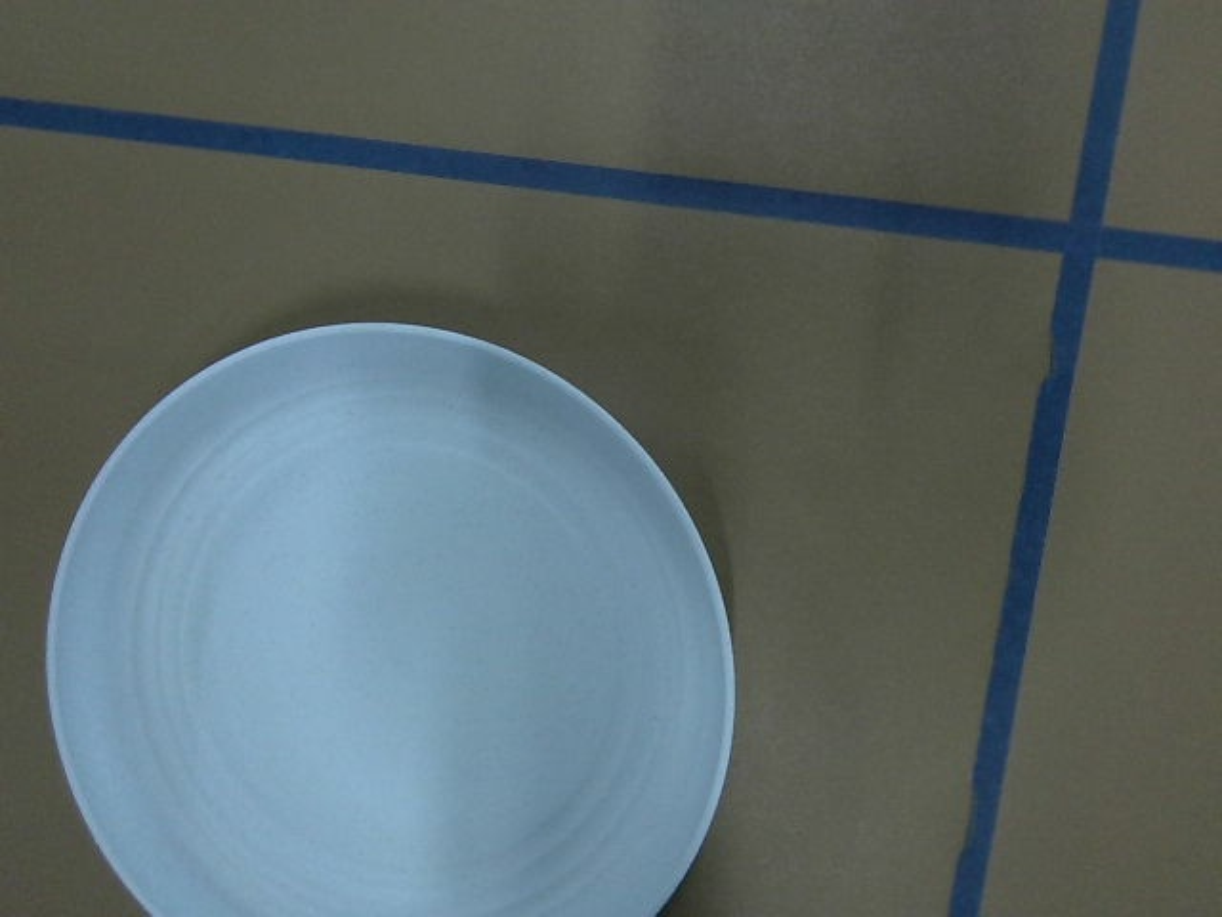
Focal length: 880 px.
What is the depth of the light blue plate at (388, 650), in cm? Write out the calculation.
True span ≈ 22.1 cm
Edges: (52, 620), (724, 620)
Apparent span = 724 - 52 = 672 px
Distance = focal length · true span / apparent span = 880 · 22.1 / 672 = 28.9 cm
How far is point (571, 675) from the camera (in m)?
0.294
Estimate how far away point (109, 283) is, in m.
0.314
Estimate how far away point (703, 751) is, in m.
0.277
